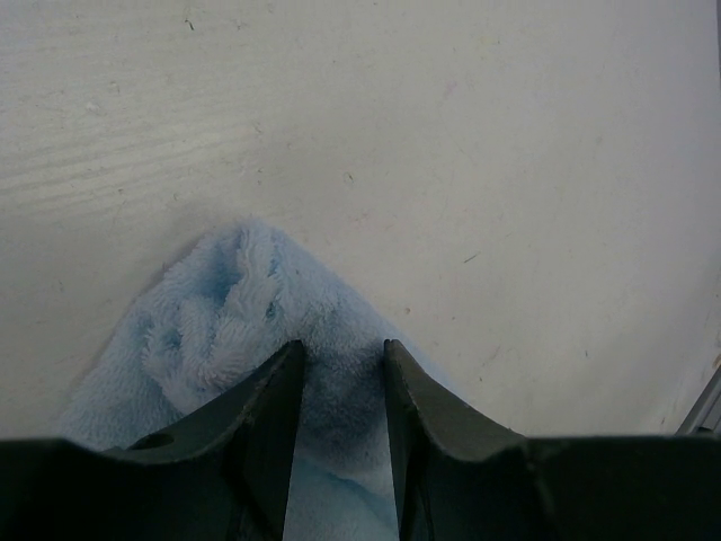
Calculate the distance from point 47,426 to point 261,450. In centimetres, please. 8.3 cm.
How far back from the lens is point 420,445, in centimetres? 6.7 cm.
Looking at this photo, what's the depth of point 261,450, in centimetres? 8.3 cm.
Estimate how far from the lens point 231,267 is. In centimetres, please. 13.6 cm.
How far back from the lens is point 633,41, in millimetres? 320 mm.
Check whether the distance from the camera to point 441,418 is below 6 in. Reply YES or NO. YES.
